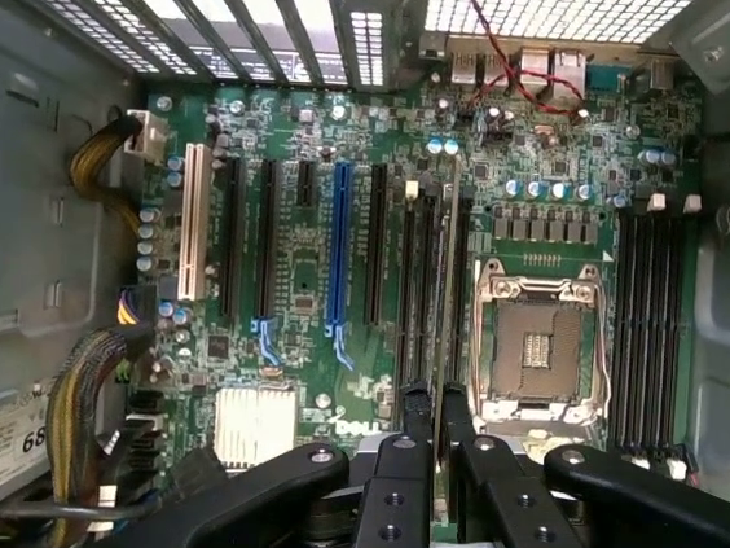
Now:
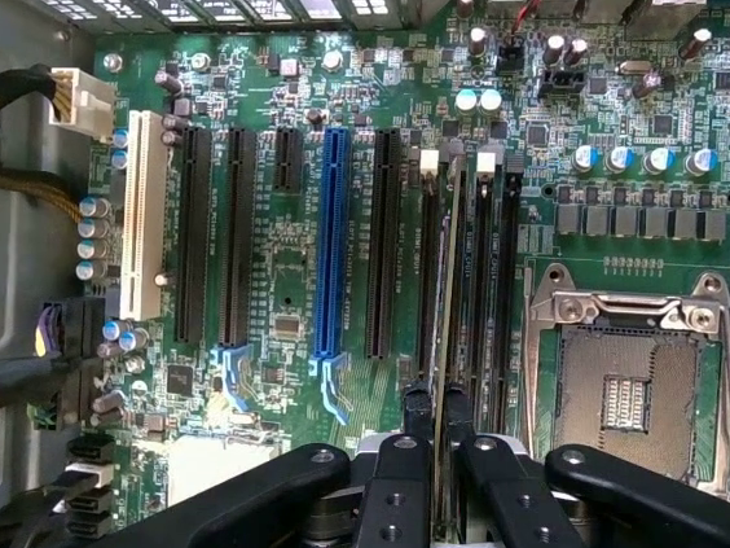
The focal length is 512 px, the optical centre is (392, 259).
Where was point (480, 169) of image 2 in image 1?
[445, 194]
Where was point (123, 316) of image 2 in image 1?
[180, 297]
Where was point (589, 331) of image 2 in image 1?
[514, 302]
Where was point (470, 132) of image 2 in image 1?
[436, 168]
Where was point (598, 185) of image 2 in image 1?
[520, 206]
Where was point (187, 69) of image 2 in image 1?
[225, 112]
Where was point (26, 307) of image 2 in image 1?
[101, 291]
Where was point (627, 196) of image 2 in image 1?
[538, 213]
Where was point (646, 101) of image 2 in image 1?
[550, 152]
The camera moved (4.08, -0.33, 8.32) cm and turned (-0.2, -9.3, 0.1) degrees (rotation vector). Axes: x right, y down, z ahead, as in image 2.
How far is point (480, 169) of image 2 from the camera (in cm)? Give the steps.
Match in image 1: (445, 194)
Lens distortion: small
Corrected for the turn = (445, 194) rotated by (0.2, 9.3, -0.1) degrees = (531, 190)
Shift in x = 531 - 480 = 51 px
Pixels from centre = 531 - 392 = 139 px
Depth = (focal length × move right - pixels from centre × move ahead) / shift = (512 × 4.08 - 139 × 8.32) / 51 = (2088.96 - 1156.48) / 51 = 932.48 / 51 = 18.3 cm
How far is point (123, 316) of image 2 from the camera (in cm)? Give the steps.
Match in image 1: (180, 297)
Lens distortion: small
Corrected for the turn = (180, 297) rotated by (0.2, 9.3, -0.1) degrees = (272, 294)
Shift in x = 272 - 123 = 149 px
Pixels from centre = 272 - 392 = -120 px
Depth = (focal length × move right - pixels from centre × move ahead) / shift = (512 × 4.08 - (-120) × 8.32) / 149 = (2088.96 - (-998.4)) / 149 = 3087.36 / 149 = 20.7 cm
